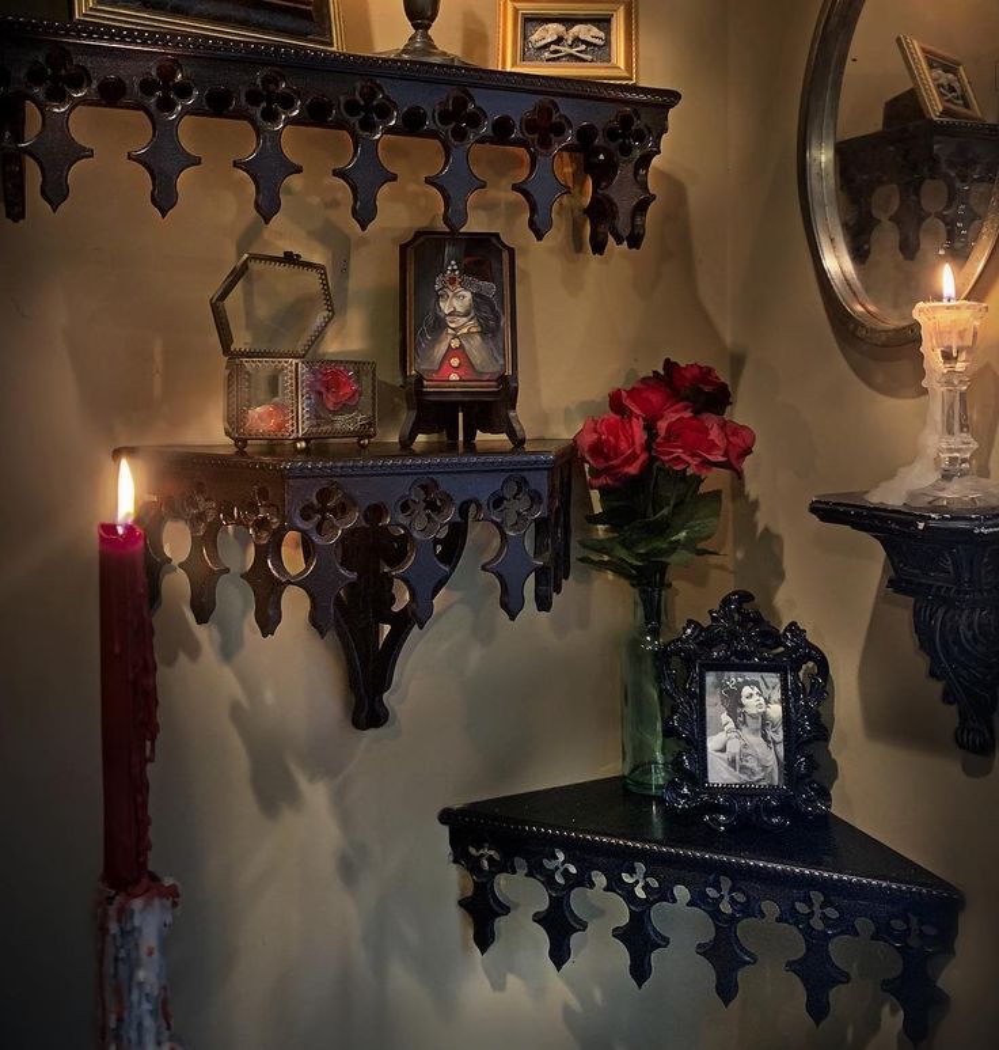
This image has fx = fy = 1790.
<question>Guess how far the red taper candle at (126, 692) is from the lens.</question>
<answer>0.98 m</answer>
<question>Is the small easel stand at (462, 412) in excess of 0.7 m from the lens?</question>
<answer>yes</answer>
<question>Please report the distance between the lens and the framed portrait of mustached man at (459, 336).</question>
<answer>1.38 m</answer>
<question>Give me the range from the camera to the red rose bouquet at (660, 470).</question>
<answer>1.44 m</answer>
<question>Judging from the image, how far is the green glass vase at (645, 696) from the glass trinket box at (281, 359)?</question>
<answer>0.43 m</answer>
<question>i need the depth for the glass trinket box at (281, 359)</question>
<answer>1.30 m</answer>
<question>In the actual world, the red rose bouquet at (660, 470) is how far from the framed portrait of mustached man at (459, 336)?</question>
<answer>0.20 m</answer>
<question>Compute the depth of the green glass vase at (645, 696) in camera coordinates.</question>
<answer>1.49 m</answer>
